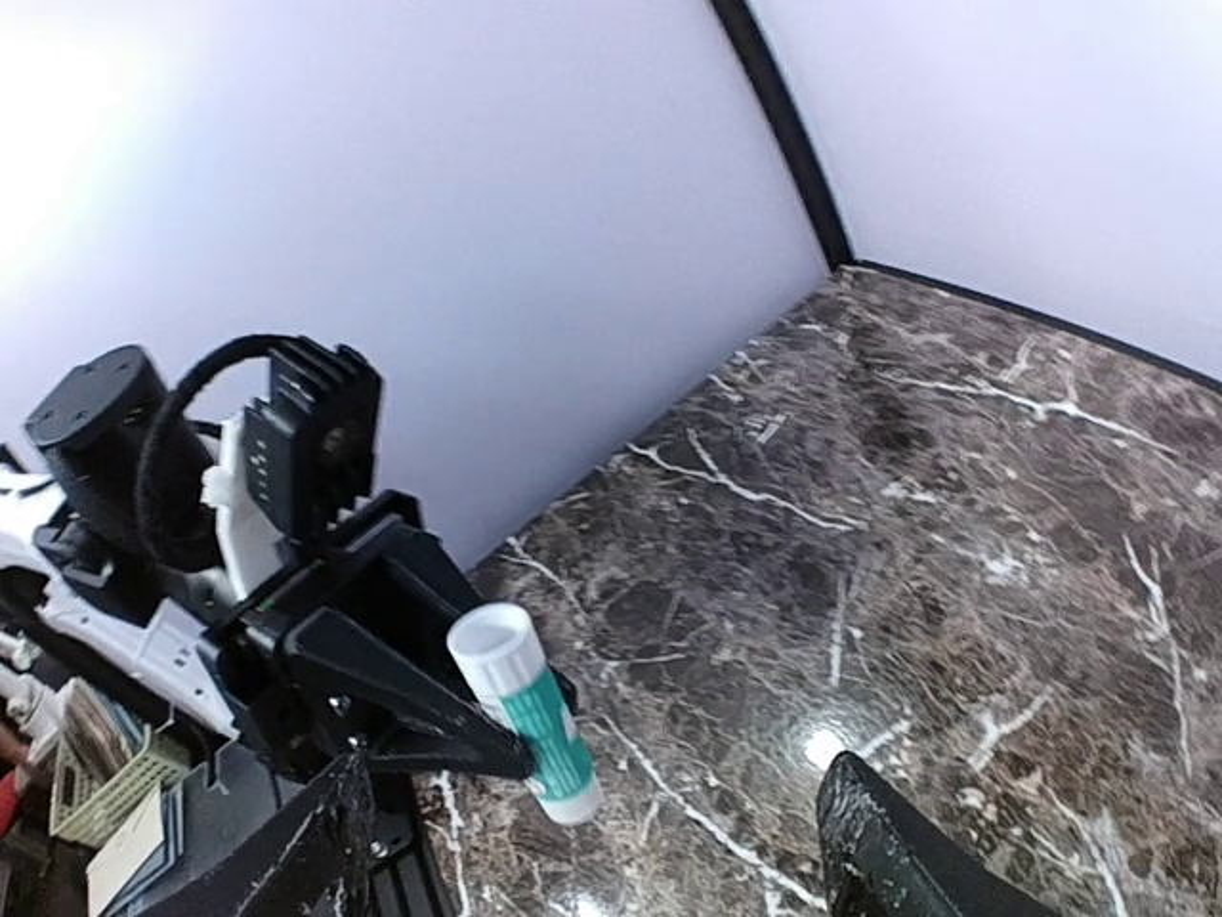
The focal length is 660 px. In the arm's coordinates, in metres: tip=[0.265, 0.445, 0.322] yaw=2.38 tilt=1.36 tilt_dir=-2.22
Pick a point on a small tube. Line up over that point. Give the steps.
Small tube: pixel (493, 644)
Spot straight below the gripper: below the picture
Error right in the picture ~ -0.047 m
Error up in the picture ~ 0.063 m
Picture right, in the arm's axes = (cos(yaw), sin(yaw)) = (cos(2.38), sin(2.38)) = (-0.724, 0.690)
Picture up, in the arm's axes = (-sin(yaw), cos(yaw)) = (-0.690, -0.724)
Move = error right * picture right + error up * picture up = -0.047 * (-0.724, 0.690) + 0.063 * (-0.690, -0.724) = (-0.009, -0.078) m
New position = tip + move = (0.265, 0.445) + (-0.009, -0.078) = (0.256, 0.367) m
Length of the move = sqrt((-0.009)**2 + (-0.078)**2) = 0.079 m
Lined up before the move (within 0.02 m)? 0.079 >= 0.02, so no
